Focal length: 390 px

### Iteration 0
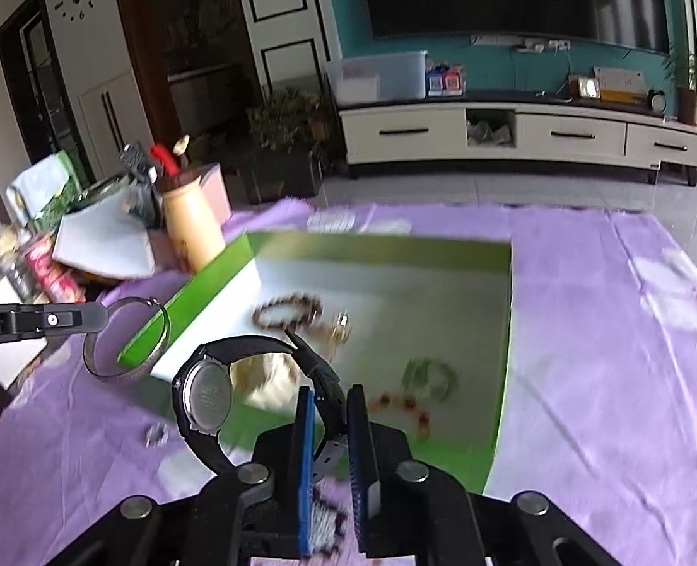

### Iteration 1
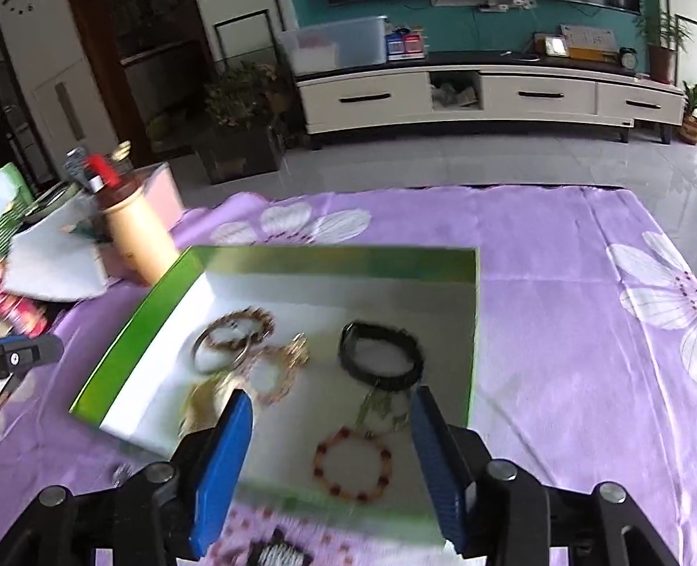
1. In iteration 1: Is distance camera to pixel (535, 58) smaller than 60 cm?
No

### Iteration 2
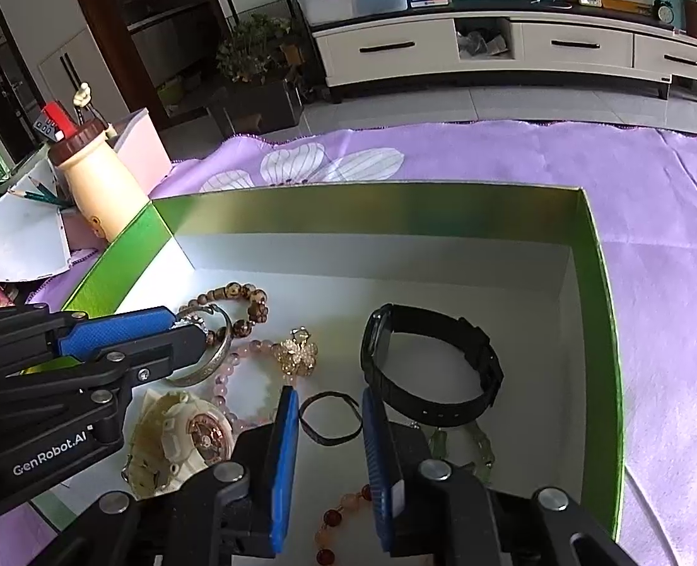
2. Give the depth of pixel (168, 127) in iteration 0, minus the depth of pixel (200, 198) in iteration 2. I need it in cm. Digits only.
219
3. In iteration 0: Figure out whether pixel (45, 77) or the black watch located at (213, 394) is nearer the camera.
black watch located at (213, 394)
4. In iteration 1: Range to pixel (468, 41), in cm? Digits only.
165
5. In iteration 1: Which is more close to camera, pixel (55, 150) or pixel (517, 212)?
pixel (517, 212)
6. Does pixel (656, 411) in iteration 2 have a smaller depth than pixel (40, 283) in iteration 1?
Yes
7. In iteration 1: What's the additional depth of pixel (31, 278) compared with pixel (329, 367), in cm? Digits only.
6
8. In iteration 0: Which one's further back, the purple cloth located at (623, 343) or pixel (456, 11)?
pixel (456, 11)
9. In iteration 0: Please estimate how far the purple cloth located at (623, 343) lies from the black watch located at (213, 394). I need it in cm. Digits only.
33
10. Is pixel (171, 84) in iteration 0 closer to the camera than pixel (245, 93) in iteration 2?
No
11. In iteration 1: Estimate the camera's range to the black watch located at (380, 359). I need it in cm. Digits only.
31
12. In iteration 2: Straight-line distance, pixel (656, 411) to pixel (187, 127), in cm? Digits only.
256
